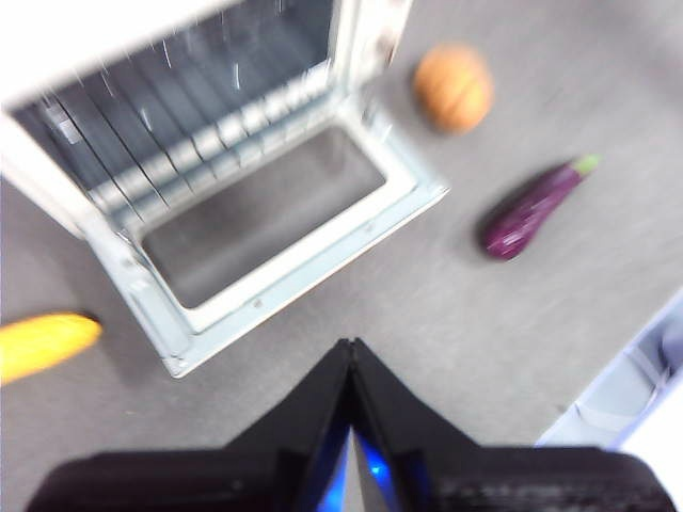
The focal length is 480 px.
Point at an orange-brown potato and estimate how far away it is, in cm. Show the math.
Position in the image: (454, 88)
Opposite edges: (434, 48), (473, 127)
Span in the image = √((473 − 434)² + (127 − 48)²) = 88 px
True span ≈ 9.3 cm
Depth = focal length × true span ÷ span in the image = 480 × 9.3 ÷ 88 = 50.7 cm
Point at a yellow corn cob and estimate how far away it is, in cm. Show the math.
Position in the image: (43, 344)
Opposite edges: (35, 317), (54, 365)
Span in the image = √((54 − 35)² + (365 − 317)²) = 52 px
True span ≈ 4.4 cm
Depth = focal length × true span ÷ span in the image = 480 × 4.4 ÷ 52 = 40.6 cm
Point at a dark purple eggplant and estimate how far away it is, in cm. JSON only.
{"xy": [534, 206], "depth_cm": 48.1}
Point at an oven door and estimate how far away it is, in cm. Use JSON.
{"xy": [279, 228], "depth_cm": 48.4}
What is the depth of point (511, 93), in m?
0.56
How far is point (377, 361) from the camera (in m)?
0.11
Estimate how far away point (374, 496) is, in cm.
9.9
